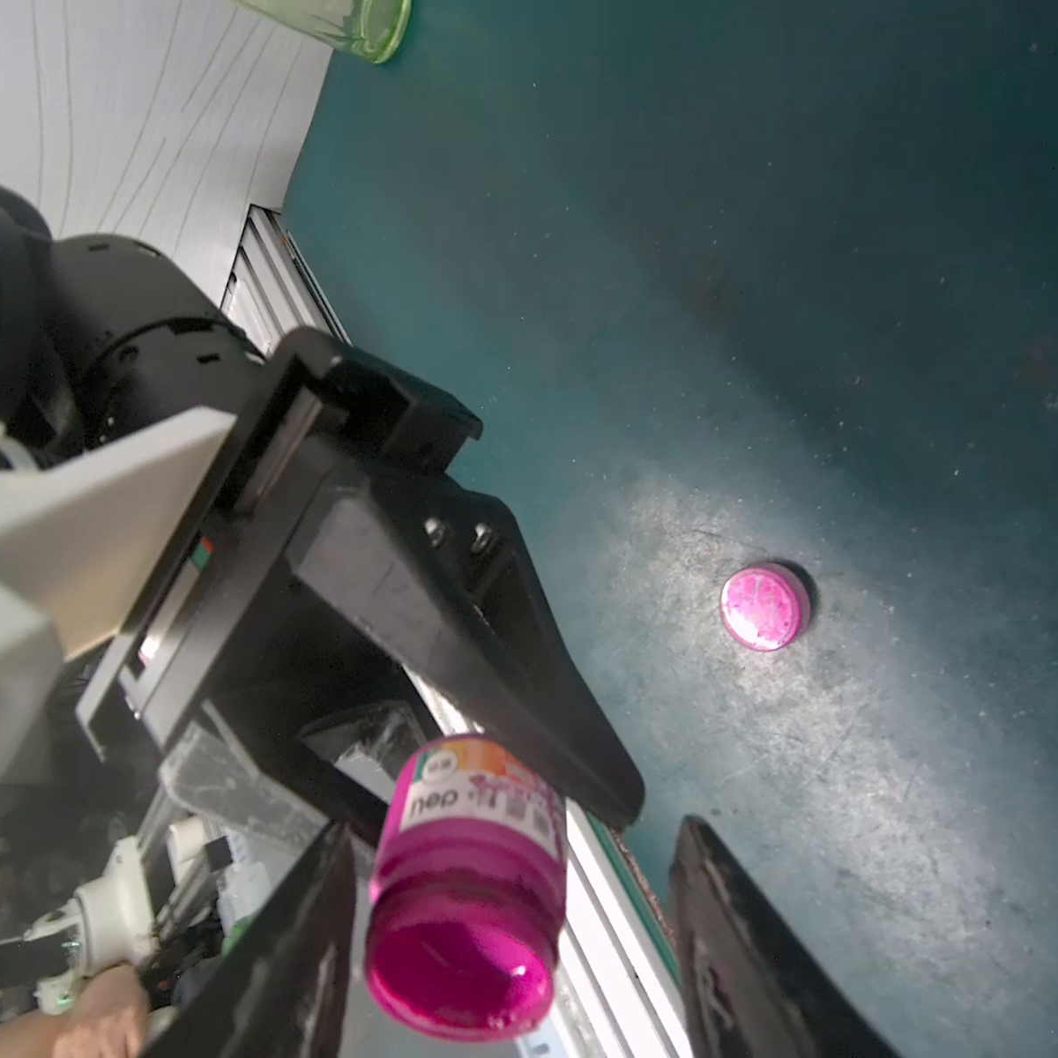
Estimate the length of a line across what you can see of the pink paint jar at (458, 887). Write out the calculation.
Physical size ≈ 3.1 cm
Opposite edges: (371, 881), (564, 895)
Size in the image = sqrt((564 - 371)^2 + (895 - 881)^2) = 194 px
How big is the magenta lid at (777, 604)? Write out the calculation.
Physical size ≈ 3.6 cm
Opposite edges: (723, 621), (807, 595)
Size in the image = sqrt((807 - 723)^2 + (621 - 595)^2) = 88 px
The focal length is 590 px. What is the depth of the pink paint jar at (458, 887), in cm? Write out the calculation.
Depth = focal length * physical size / size in the image = 590 * 3.1 / 194 = 9.4 cm
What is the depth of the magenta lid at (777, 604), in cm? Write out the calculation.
Depth = focal length * physical size / size in the image = 590 * 3.6 / 88 = 24.1 cm
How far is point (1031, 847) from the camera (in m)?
0.196
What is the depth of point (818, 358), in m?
0.237
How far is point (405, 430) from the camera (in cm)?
12.6
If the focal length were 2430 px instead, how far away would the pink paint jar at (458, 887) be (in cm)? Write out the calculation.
Depth = focal length * physical size / size in the image = 2430 * 3.1 / 194 = 38.8 cm
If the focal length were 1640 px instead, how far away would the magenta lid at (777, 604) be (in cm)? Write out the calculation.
Depth = focal length * physical size / size in the image = 1640 * 3.6 / 88 = 67.1 cm
